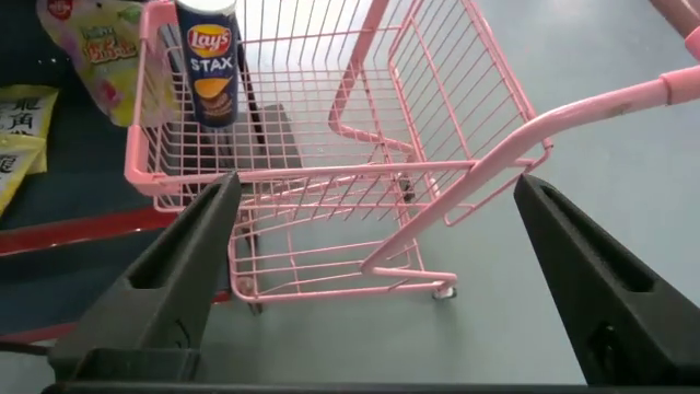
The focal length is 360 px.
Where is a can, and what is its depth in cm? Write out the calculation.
Location: (208, 22)
Endpoints: (186, 65), (237, 61)
Span in pixels = √((237 - 186)² + (65 - 61)²) = 51 px
Real span ≈ 6.2 cm
Distance = focal length × real span / span in pixels = 360 × 6.2 / 51 = 43.8 cm
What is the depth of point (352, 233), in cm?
117.4
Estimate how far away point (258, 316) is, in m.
1.02
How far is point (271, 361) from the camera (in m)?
0.98
